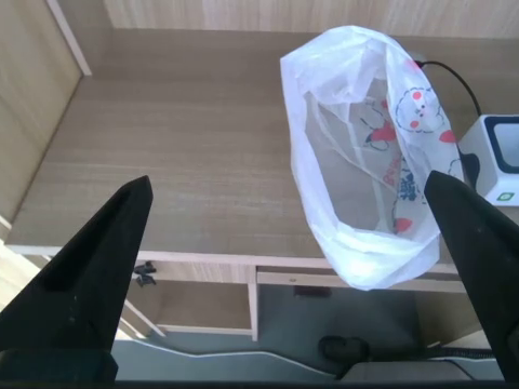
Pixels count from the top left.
* **the bag located at [373, 138] longest visible dimension:** 33.7 centimeters
